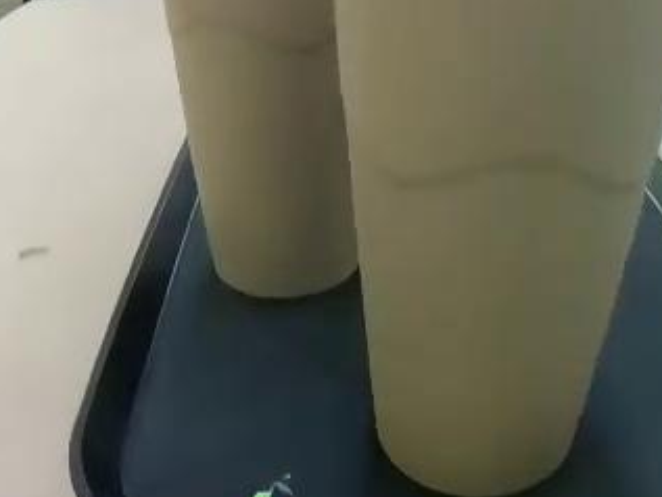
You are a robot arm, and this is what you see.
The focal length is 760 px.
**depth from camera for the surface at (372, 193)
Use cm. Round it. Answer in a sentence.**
The z-distance from the camera to the surface at (372, 193) is 17 centimeters.

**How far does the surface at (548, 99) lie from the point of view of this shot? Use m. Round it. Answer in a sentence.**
The surface at (548, 99) lies at roughly 0.14 meters from the camera.

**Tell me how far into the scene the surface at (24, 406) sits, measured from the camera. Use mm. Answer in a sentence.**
The surface at (24, 406) appears at a camera distance of 263 millimeters.

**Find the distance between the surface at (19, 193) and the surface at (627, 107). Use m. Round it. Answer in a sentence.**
The actual distance between the surface at (19, 193) and the surface at (627, 107) is close to 0.35 meters.

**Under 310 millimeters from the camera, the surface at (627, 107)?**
yes

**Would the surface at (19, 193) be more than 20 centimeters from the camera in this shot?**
yes

